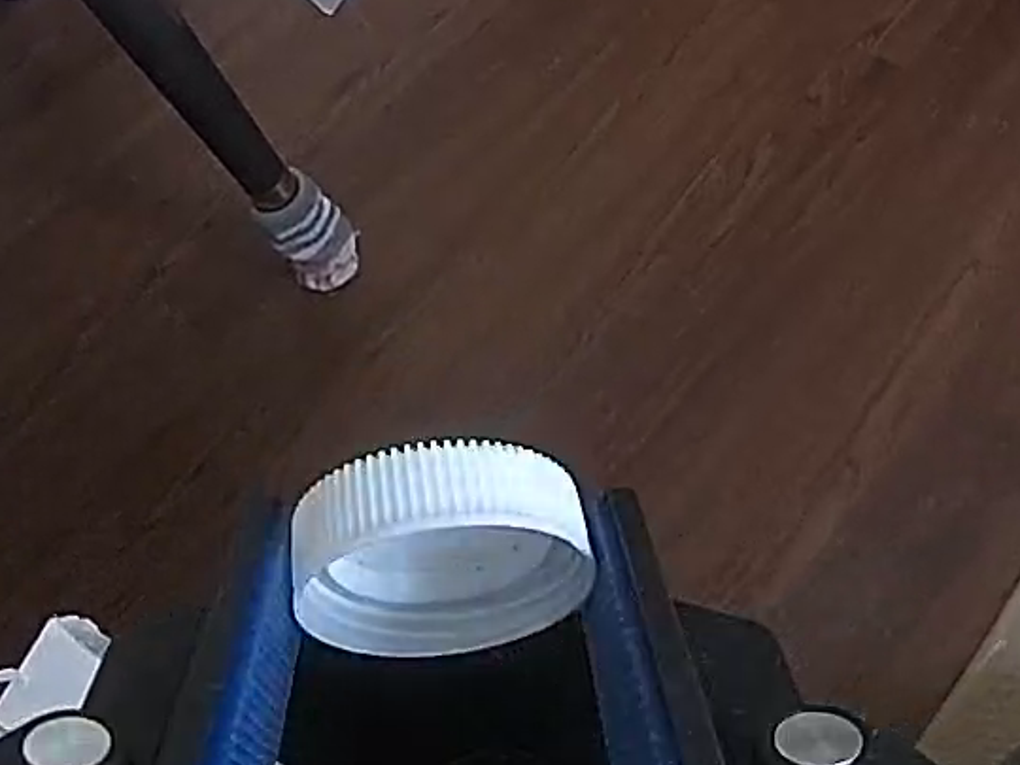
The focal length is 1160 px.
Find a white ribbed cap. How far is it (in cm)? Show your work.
Location: (446, 546)
Edges: (293, 568), (585, 528)
Apparent size = sqrt((585 - 293)**2 + (568 - 528)**2) = 295 px
True size ~ 2.9 cm
Depth = focal length * true size / apparent size = 1160 * 2.9 / 295 = 11.4 cm
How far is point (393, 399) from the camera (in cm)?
74.5
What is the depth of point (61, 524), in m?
0.727
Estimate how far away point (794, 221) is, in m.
0.773
